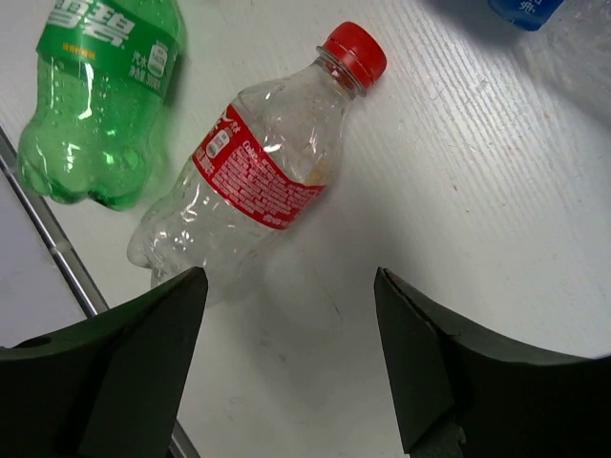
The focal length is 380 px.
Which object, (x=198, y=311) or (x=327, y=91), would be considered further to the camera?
(x=327, y=91)

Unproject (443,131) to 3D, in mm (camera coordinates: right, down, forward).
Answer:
(70, -53, 189)

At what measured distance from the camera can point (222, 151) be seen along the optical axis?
0.165m

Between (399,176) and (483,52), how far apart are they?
0.228 ft

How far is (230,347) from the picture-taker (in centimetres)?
25.3

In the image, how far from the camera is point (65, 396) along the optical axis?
0.063 meters

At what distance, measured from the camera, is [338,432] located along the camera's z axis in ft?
0.813

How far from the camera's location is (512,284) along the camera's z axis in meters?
0.199

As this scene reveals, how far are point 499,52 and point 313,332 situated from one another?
0.181 meters

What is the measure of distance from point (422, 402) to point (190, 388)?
8.79 inches

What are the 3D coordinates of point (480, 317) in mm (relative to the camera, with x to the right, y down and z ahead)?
(97, 46, 207)

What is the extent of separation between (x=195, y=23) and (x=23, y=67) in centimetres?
12.8

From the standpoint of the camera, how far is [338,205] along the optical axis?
0.694 ft

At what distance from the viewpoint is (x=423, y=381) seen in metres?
0.090

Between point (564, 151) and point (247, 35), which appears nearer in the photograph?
point (564, 151)

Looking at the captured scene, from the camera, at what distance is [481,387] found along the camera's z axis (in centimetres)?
6.1

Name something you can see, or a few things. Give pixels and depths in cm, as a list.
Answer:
- green plastic bottle [99, 105]: 17.6 cm
- white table [495, 191]: 19.0 cm
